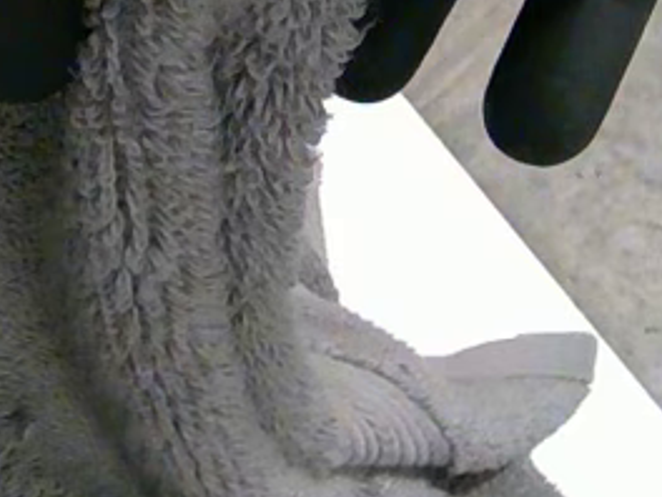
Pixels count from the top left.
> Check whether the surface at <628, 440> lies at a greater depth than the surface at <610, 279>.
No
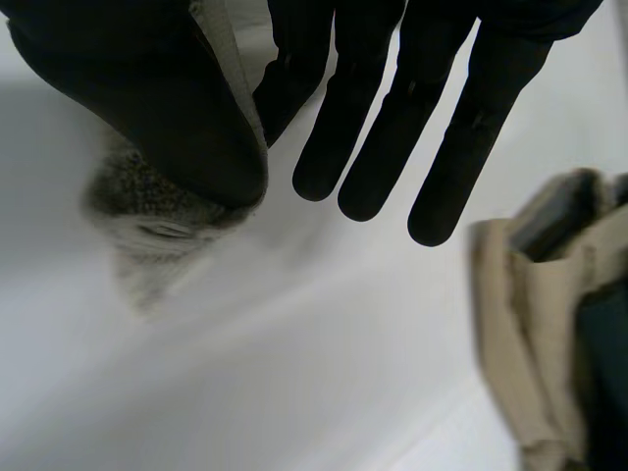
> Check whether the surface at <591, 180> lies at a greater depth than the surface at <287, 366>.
Yes
